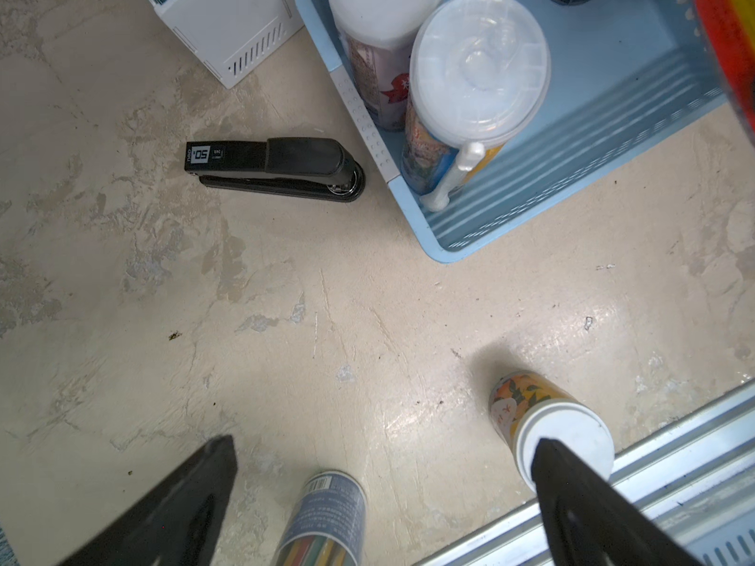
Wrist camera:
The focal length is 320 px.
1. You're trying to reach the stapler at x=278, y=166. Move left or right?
Left, that's it.
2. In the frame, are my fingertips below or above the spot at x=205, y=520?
The fingertips appear above the spot at x=205, y=520 in the frame.
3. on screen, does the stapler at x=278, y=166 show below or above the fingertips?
In the frame, the stapler at x=278, y=166 is above the fingertips.
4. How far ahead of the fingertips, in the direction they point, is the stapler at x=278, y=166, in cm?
Around 18.7 cm to go.
